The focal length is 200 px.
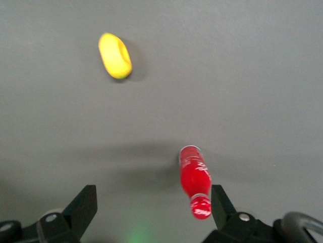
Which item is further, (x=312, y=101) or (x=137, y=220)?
(x=137, y=220)

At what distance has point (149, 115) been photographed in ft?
1.36

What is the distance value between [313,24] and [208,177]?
0.36m

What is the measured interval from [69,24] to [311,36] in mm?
472

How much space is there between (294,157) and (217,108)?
0.21 metres

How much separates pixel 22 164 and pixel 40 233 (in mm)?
450

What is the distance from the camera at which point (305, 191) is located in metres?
0.45

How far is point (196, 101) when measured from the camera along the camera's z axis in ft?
1.33

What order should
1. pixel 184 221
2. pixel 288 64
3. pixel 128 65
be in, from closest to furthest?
pixel 128 65 → pixel 288 64 → pixel 184 221

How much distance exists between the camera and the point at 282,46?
380 millimetres

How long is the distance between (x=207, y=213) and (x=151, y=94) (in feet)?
0.82

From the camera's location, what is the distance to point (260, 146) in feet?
1.40

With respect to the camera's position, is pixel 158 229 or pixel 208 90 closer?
pixel 208 90

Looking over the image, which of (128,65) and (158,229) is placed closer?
(128,65)

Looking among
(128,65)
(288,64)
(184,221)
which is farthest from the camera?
(184,221)

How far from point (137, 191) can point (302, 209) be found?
39.5 centimetres

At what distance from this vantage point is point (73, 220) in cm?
10.6

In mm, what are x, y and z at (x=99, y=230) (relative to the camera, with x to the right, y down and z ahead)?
(-160, 271, 480)

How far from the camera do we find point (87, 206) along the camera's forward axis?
12.3 cm

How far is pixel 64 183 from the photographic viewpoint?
452mm

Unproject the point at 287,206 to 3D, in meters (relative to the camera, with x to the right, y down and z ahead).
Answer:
(0.294, 0.202, 0.459)

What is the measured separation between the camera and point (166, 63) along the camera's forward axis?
0.39m

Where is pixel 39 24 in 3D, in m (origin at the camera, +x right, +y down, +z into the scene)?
(-0.244, -0.191, 0.376)
